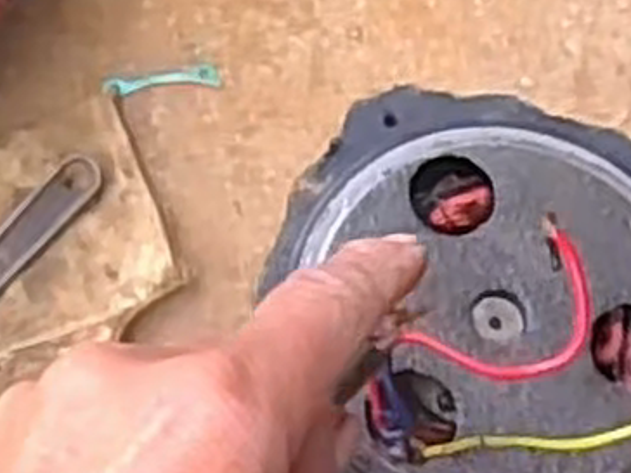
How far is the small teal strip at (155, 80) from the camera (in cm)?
76.5
